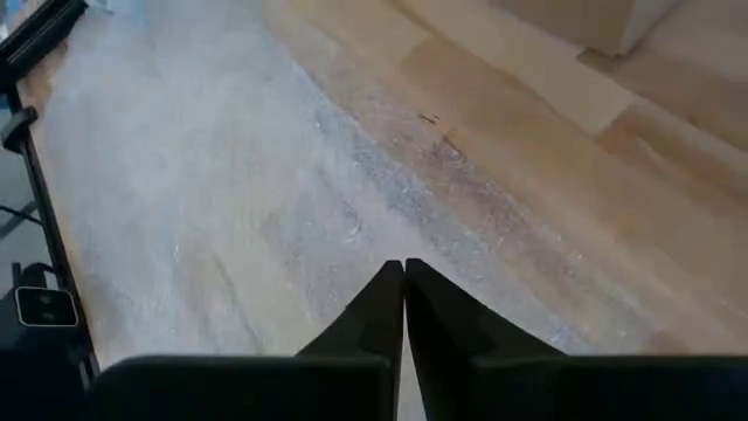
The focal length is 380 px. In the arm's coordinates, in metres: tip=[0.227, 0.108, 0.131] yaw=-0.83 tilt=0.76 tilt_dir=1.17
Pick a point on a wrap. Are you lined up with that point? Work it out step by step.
Wrap: pixel (234, 200)
Where the gripper would land if lowered vertically: (473, 309)
Error right in the picture ≈ -0.200 m
Error up in the picture ≈ 0.098 m
Picture right, in the arm's axes = (cos(yaw), sin(yaw)) = (cos(-0.83), sin(-0.83)) = (0.675, -0.738)
Picture up, in the arm's axes = (-sin(yaw), cos(yaw)) = (0.738, 0.675)
Move = error right × picture right + error up × picture up = -0.200 × (0.675, -0.738) + 0.098 × (0.738, 0.675) = (-0.063, 0.214) m
Target = tip + move = (0.227, 0.108) + (-0.063, 0.214) = (0.164, 0.322) m
Distance to move = √((-0.063)² + 0.214²) = 0.223 m
Lined up (within 0.02 m)? 0.223 ≥ 0.02, so no
